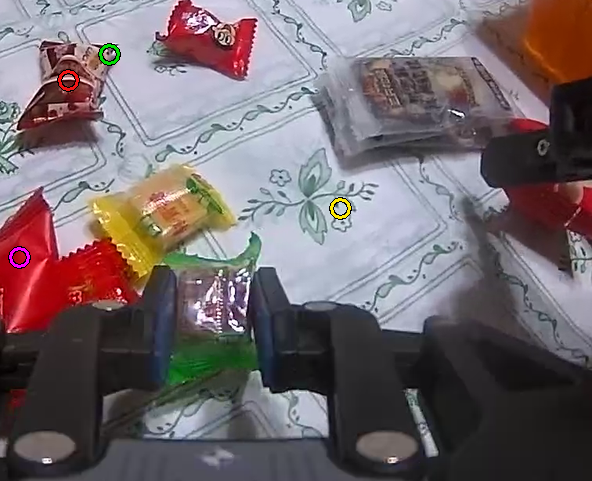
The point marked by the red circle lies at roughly 203 mm from the camera.
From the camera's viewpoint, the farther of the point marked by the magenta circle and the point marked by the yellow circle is the point marked by the yellow circle.
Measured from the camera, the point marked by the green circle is 223 mm away.
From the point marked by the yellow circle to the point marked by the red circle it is 114 mm.
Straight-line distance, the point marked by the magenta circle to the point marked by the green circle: 107 mm.
